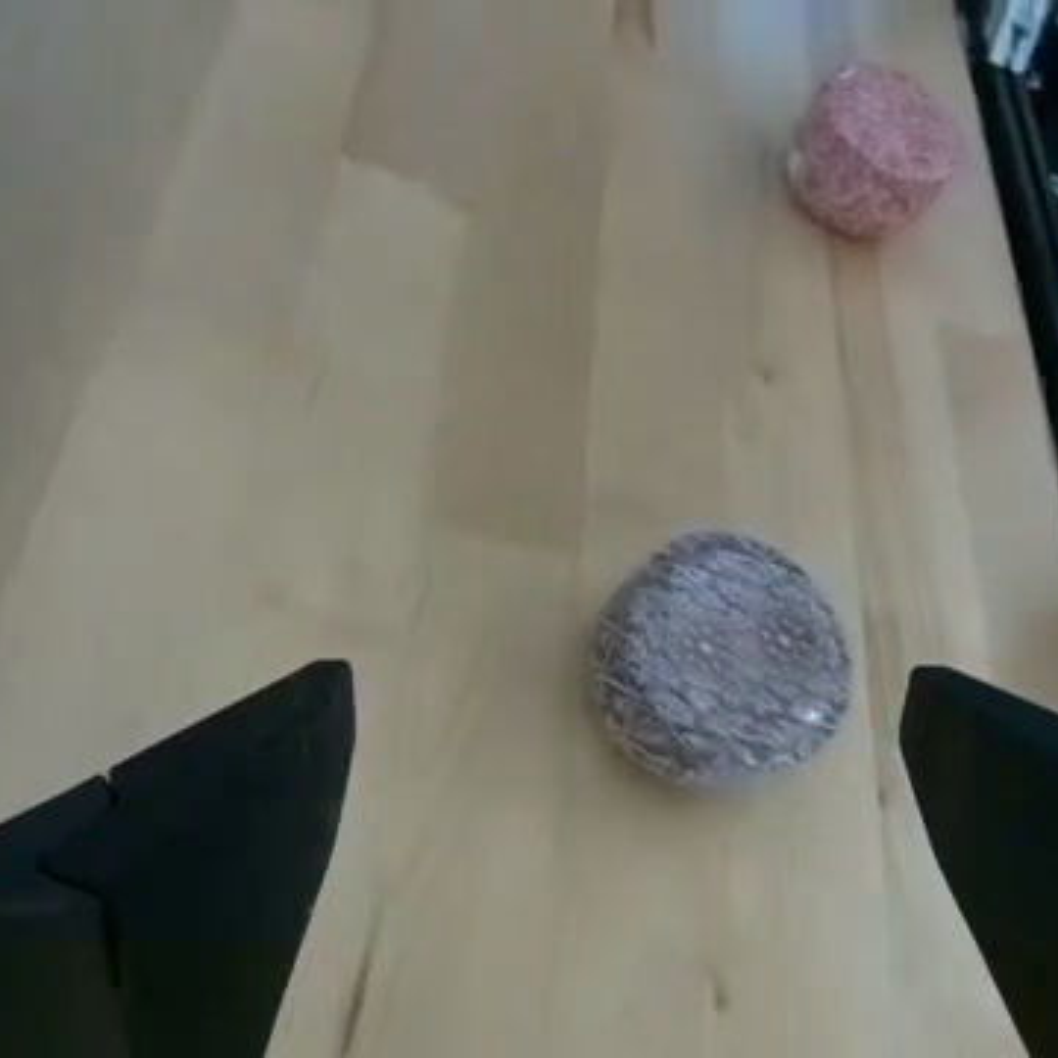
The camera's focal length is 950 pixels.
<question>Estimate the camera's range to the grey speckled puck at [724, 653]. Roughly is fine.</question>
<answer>23cm</answer>
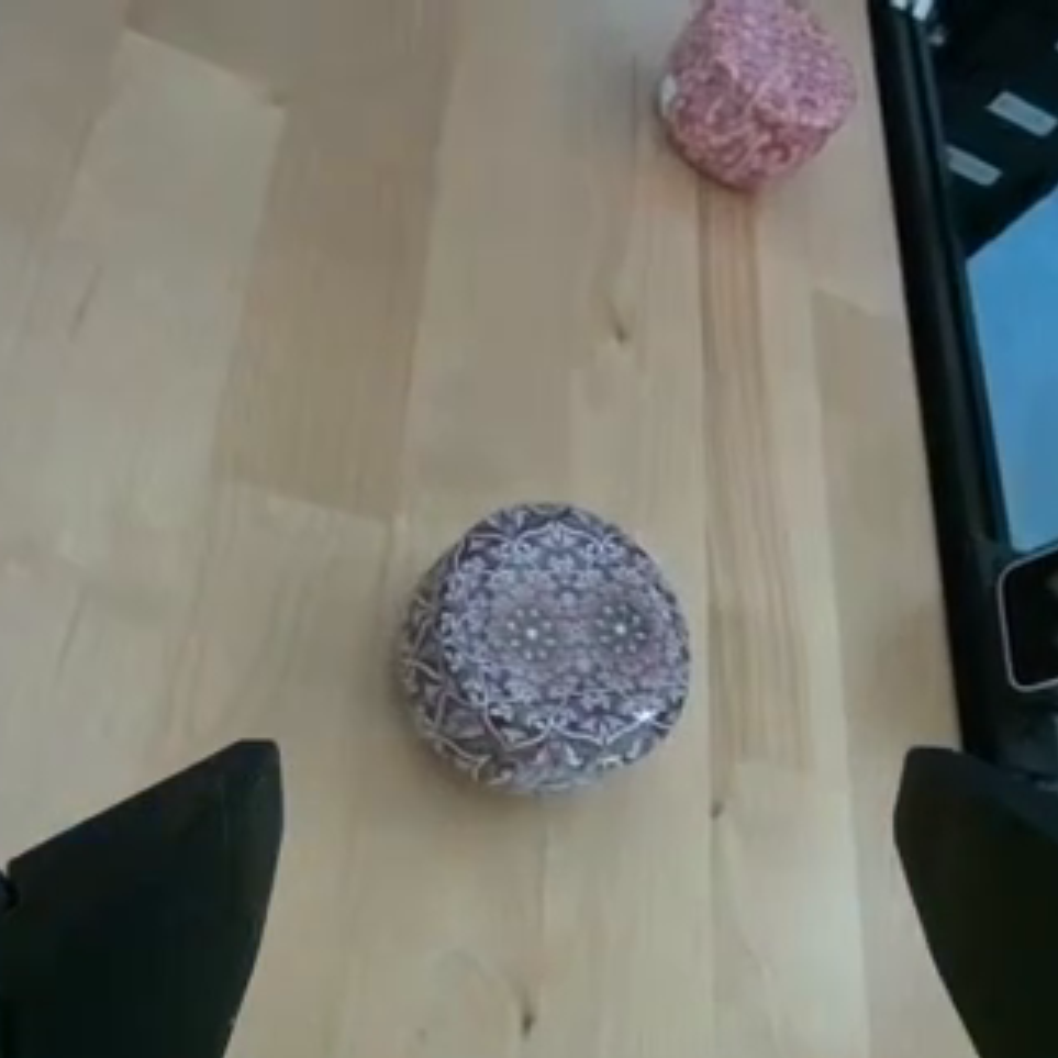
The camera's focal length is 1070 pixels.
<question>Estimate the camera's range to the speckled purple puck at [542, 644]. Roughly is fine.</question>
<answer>23cm</answer>
